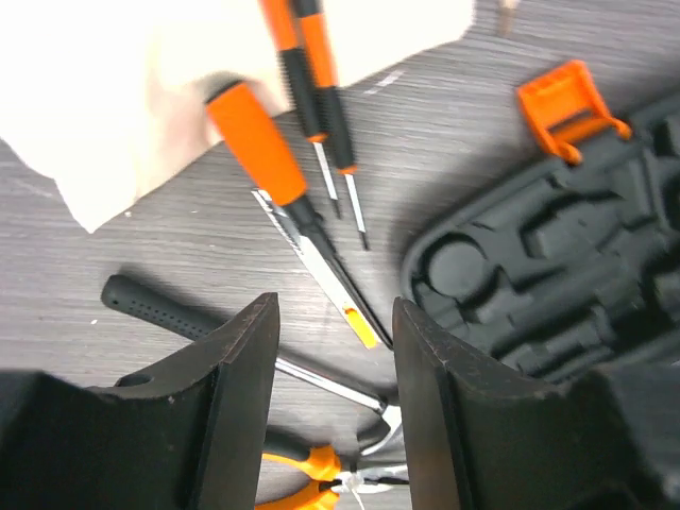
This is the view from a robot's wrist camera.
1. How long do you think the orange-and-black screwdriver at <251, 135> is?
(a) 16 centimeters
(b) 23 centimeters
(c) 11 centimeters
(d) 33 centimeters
(c)
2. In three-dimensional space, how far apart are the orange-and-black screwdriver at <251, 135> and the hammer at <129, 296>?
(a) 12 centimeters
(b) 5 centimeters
(a)
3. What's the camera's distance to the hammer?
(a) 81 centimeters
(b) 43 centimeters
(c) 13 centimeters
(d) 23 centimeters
(d)
